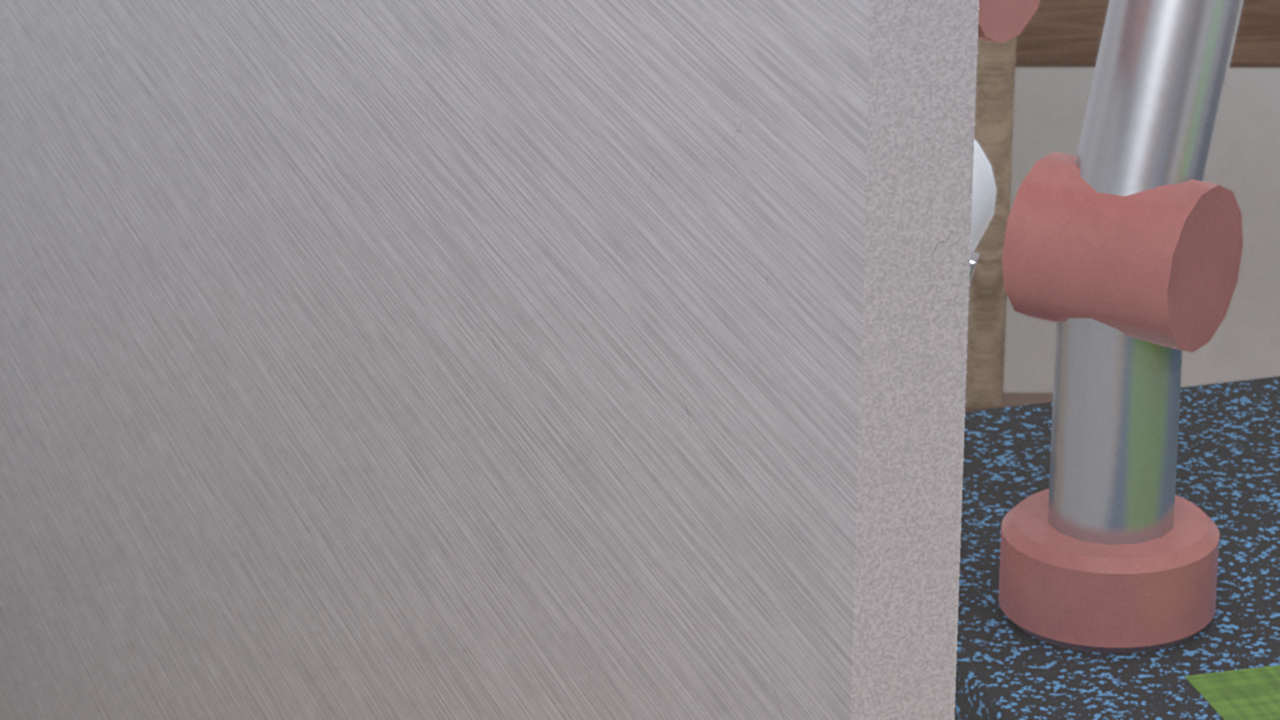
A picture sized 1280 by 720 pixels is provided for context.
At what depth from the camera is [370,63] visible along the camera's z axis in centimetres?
120.2

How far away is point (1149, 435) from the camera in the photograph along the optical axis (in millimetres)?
1701

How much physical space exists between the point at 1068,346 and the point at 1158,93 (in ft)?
0.298

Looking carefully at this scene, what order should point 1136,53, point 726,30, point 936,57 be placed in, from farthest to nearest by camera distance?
point 1136,53 → point 726,30 → point 936,57

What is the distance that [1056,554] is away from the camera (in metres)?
1.707

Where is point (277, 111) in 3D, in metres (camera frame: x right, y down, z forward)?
(-0.093, -0.064, 1.301)

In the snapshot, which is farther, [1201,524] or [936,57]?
[1201,524]

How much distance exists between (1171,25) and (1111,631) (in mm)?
205

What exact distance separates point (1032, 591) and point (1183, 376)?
2592mm

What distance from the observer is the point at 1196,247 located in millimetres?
1672

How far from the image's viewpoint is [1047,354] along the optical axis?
4.277 meters

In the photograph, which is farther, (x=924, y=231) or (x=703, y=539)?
(x=703, y=539)

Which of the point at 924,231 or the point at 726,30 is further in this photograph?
the point at 726,30

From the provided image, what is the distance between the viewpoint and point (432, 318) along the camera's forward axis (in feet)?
3.842

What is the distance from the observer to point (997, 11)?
1640 mm

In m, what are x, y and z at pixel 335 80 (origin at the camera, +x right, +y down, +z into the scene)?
(-0.074, -0.068, 1.237)

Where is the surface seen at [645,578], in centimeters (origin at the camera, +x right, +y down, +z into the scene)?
(0.1, 4.4, 102.8)

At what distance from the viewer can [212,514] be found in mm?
1430

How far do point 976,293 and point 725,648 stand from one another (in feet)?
7.299

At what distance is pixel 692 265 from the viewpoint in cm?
97.6

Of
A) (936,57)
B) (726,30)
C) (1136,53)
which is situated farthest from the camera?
(1136,53)

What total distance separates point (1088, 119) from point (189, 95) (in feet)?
1.306

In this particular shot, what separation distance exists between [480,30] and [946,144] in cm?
24.5
